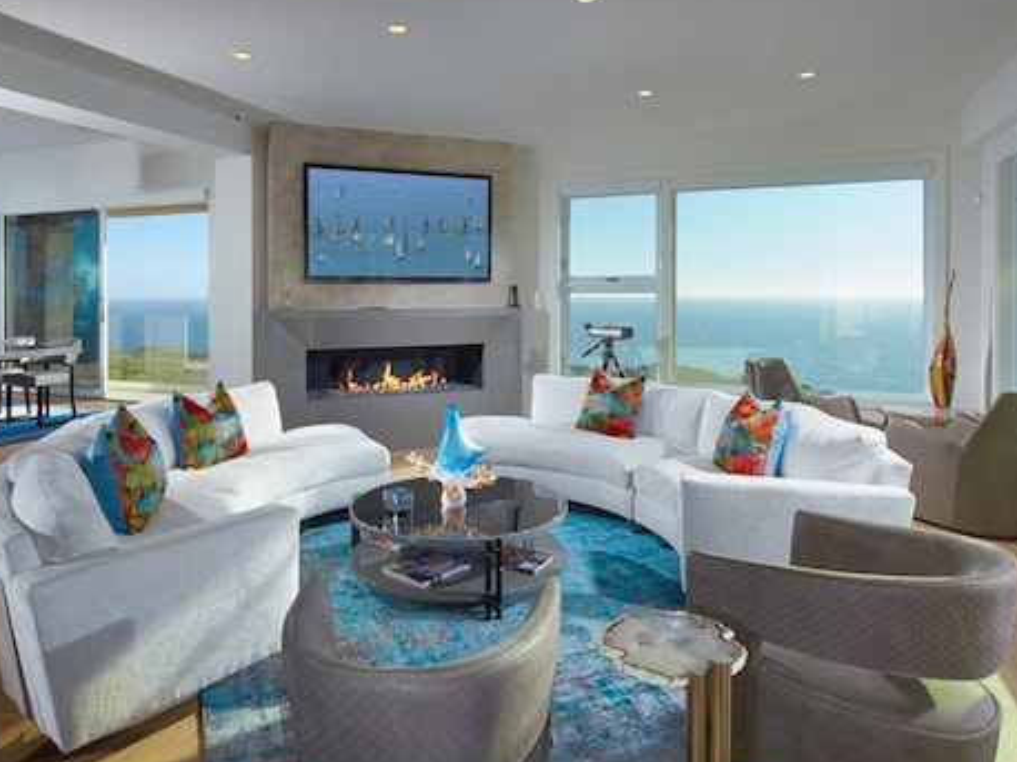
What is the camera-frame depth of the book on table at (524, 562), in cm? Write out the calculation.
Edge pixels: (503, 552), (553, 562)
Physical size across the line of sight ≈ 22.7 cm
Size in the image = √((553 − 503)² + (562 − 552)²) = 51 px
Focal length ≈ 750 px
Depth = focal length × physical size ÷ size in the image = 750 × 22.7 ÷ 51 = 333.8 cm
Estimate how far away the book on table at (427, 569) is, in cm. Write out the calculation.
Edge pixels: (381, 570), (472, 570)
Physical size across the line of sight ≈ 38.4 cm
Size in the image = 472 − 381 = 91 px
Depth = focal length × physical size ÷ size in the image = 750 × 38.4 ÷ 91 = 316.5 cm
